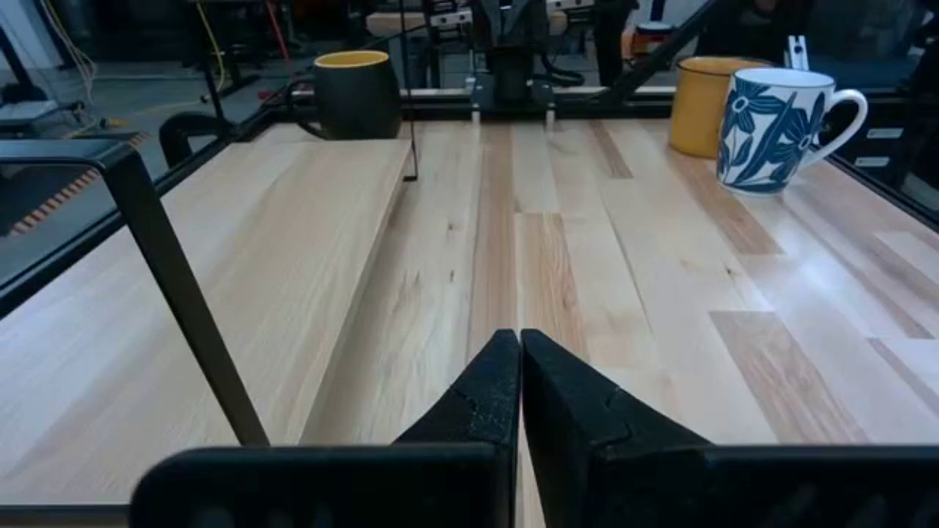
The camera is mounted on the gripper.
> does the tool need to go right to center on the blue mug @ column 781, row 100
Yes
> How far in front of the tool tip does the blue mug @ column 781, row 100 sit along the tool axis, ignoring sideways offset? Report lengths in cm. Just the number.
35.3
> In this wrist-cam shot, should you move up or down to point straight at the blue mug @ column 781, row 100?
up
